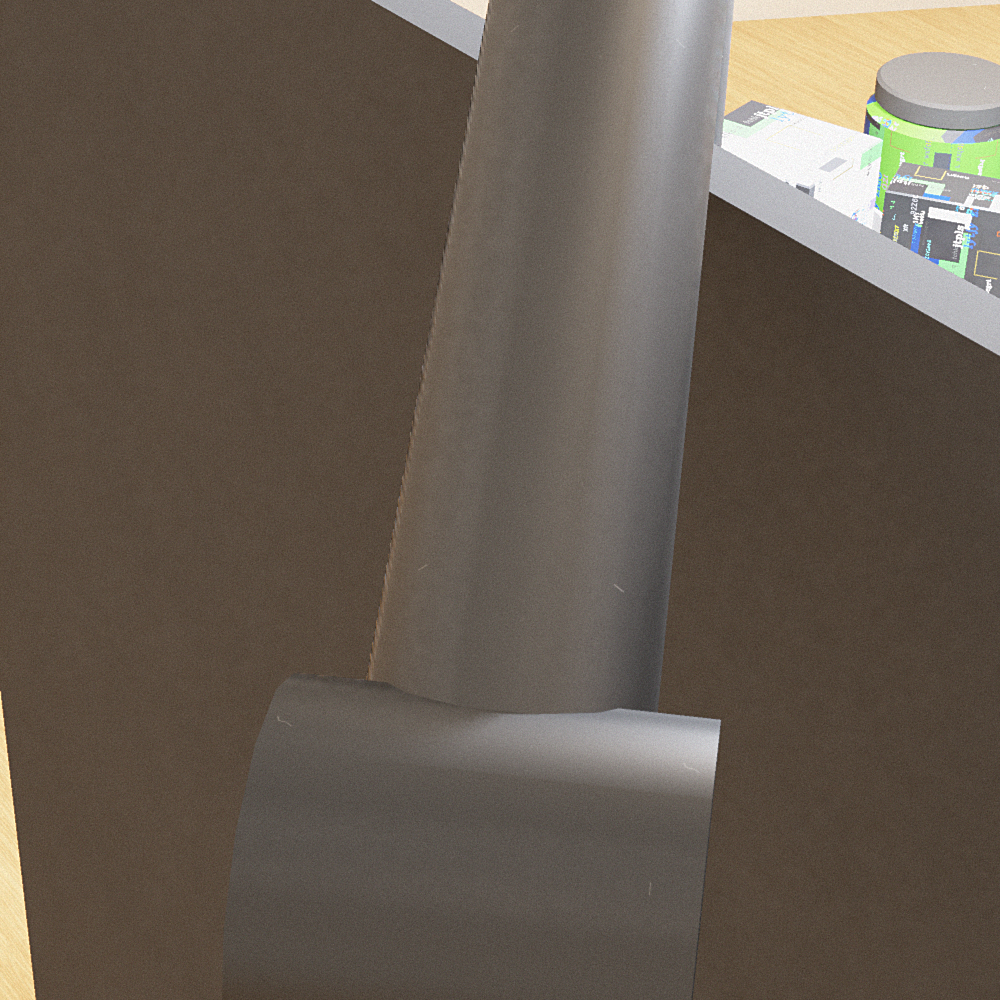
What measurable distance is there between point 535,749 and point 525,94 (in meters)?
0.169

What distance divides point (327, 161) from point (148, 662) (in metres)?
0.333

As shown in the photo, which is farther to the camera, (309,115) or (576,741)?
(309,115)

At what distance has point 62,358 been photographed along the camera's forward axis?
0.978 meters

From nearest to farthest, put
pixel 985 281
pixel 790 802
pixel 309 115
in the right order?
pixel 790 802 → pixel 309 115 → pixel 985 281

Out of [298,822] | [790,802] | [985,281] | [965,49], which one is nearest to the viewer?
[298,822]

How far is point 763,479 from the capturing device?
23.72 inches

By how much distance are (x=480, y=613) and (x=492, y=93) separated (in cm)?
14.4

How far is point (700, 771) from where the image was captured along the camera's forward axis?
408 mm

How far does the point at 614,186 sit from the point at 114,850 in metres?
0.697

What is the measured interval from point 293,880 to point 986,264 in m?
0.779

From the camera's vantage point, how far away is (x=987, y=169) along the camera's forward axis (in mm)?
1288

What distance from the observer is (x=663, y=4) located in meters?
0.531

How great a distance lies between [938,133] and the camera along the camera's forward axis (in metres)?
1.276

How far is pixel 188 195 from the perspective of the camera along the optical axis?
83.0cm

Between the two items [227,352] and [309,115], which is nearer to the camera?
[309,115]

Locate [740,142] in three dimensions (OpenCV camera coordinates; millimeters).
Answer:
(114, -169, 1092)

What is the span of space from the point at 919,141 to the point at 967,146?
0.086 ft

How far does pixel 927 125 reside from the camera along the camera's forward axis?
4.186 feet

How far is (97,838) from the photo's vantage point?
1132mm

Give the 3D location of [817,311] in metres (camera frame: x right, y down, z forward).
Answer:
(0.077, -0.046, 0.564)

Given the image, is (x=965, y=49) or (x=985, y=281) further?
(x=965, y=49)

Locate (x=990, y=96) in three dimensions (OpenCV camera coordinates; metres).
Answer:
(0.271, -0.223, 1.280)
